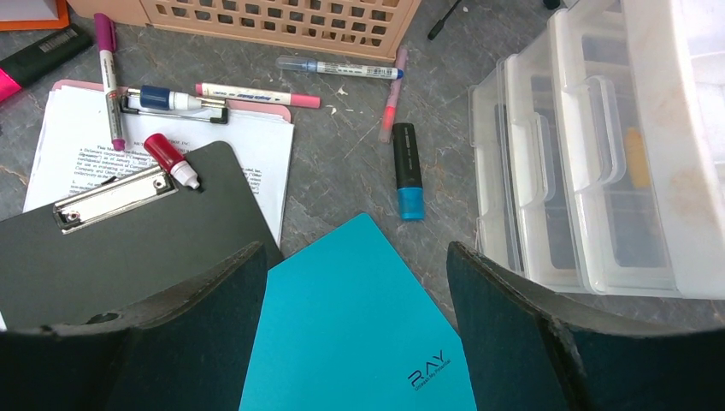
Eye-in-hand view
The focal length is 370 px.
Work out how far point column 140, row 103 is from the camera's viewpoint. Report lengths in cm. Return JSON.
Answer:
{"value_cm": 33.3}
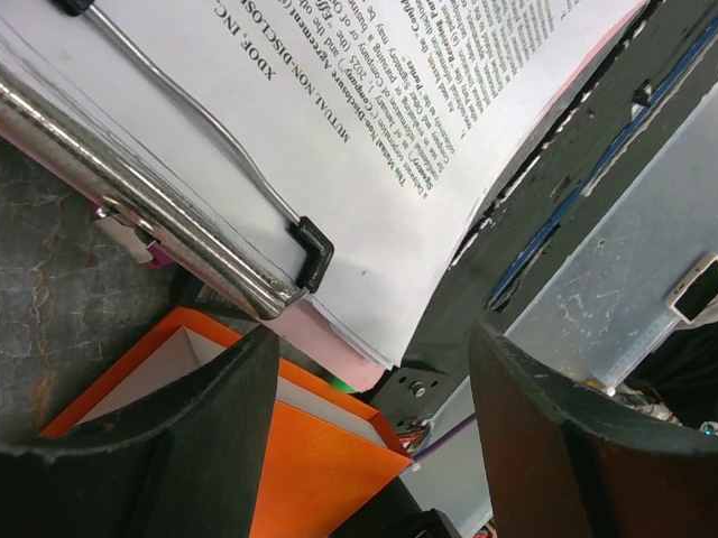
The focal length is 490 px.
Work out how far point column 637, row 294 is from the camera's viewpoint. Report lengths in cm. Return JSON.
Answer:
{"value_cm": 49.6}
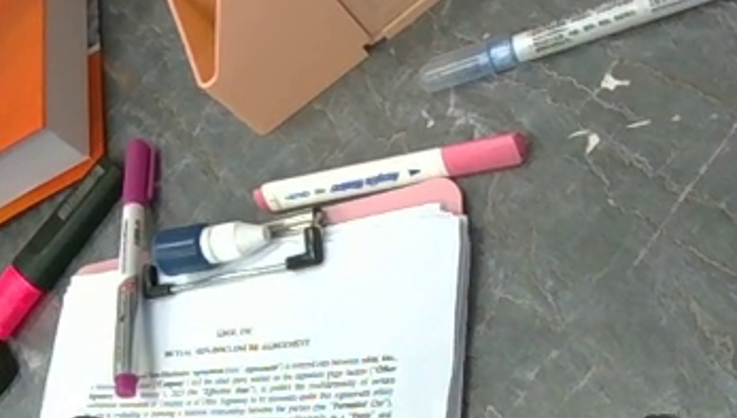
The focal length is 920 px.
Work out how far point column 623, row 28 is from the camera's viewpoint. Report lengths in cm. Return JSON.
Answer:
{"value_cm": 35.5}
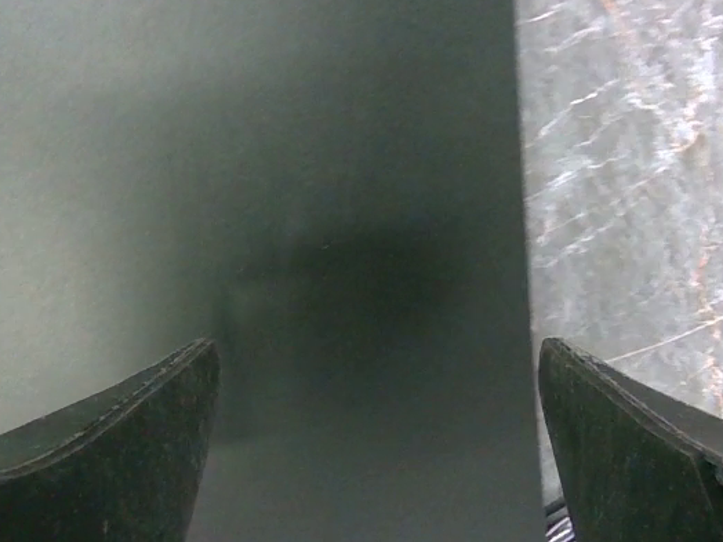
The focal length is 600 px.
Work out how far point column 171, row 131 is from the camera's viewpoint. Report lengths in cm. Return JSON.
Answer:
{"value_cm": 15.0}
